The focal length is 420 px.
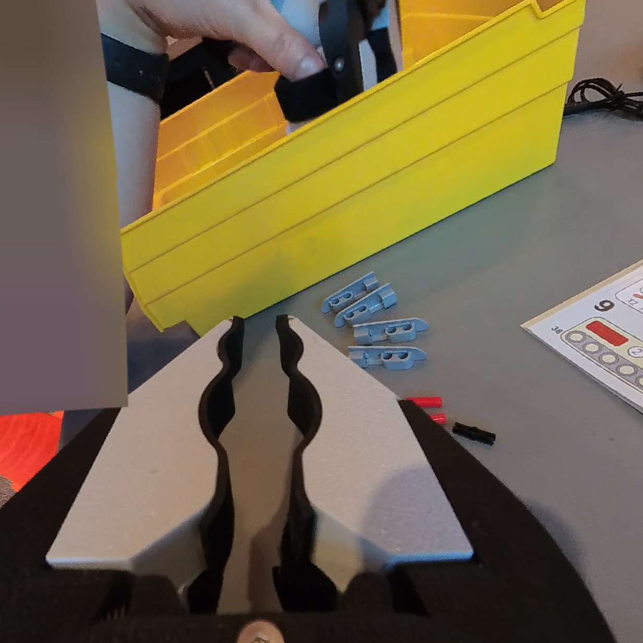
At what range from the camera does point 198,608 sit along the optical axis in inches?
6.41

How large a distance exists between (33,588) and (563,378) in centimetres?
20.2

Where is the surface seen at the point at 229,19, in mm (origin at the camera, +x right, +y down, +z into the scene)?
(-52, -155, 229)

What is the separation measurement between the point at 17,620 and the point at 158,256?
8.62 inches

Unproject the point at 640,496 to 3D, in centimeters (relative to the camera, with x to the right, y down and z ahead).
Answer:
(10.5, 6.1, 15.4)

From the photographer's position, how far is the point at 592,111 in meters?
0.34

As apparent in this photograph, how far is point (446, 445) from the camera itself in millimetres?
86

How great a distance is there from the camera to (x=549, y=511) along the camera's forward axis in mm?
158

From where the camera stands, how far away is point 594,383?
18.9 centimetres

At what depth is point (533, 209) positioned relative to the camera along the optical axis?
0.28 m

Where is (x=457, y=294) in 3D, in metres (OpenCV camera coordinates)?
(0.072, -0.012, 0.252)

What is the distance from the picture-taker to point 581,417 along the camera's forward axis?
18.0 centimetres

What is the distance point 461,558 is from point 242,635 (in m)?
0.04

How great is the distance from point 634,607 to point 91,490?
0.16m

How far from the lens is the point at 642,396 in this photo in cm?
17.7

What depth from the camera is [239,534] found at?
0.18 meters
